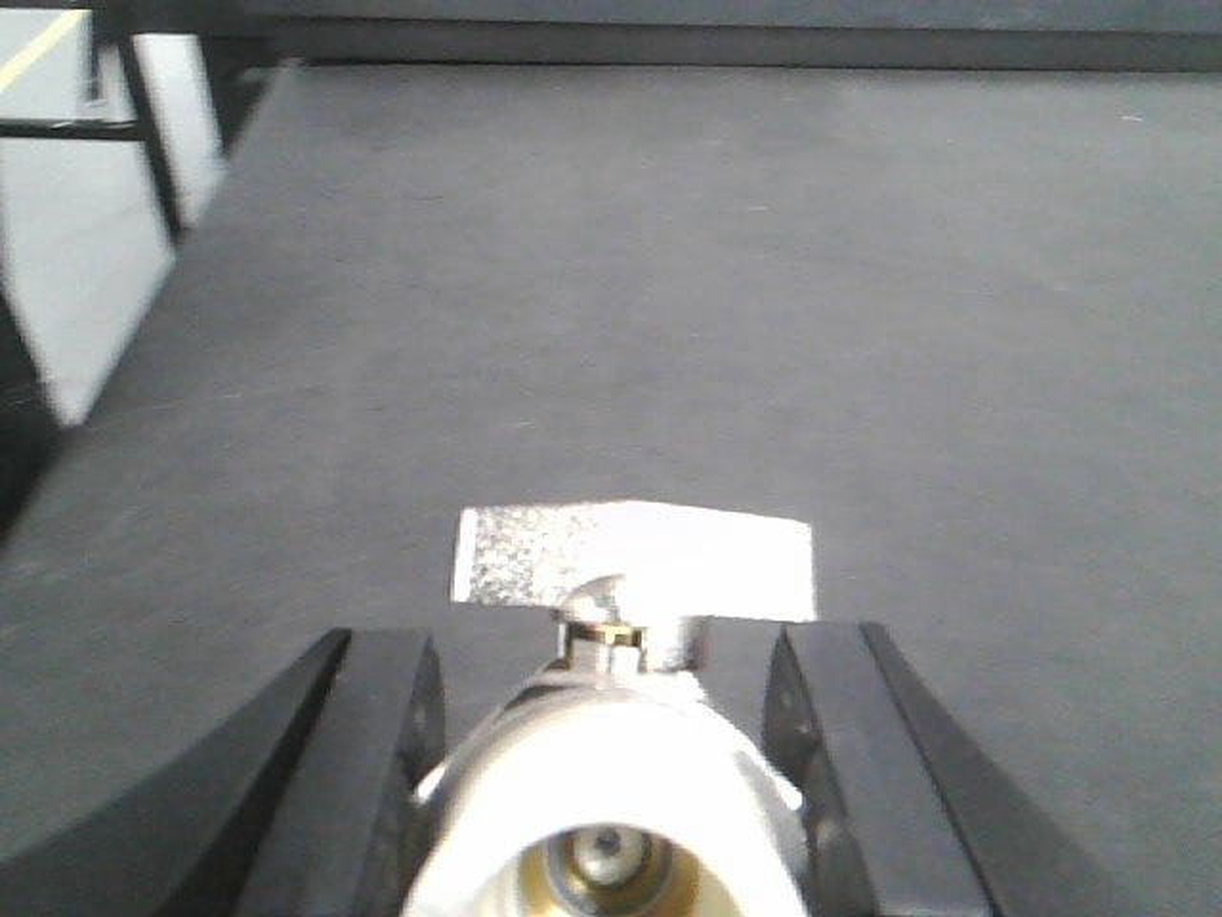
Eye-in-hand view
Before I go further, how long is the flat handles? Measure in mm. around 50mm
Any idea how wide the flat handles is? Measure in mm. around 16mm
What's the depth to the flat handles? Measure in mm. around 122mm
